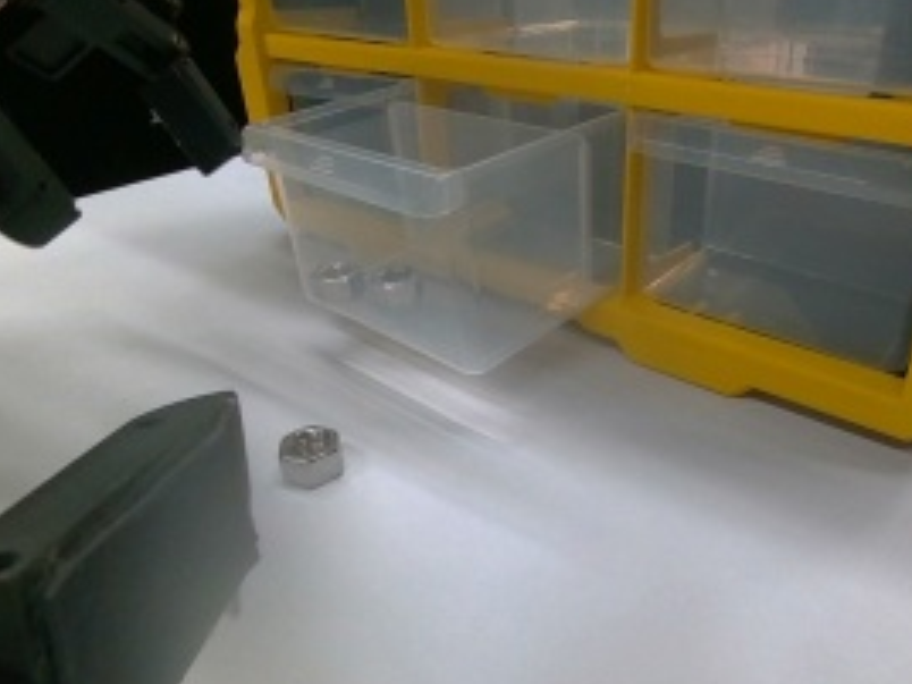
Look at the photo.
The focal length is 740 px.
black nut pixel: not visible
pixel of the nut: column 311, row 457
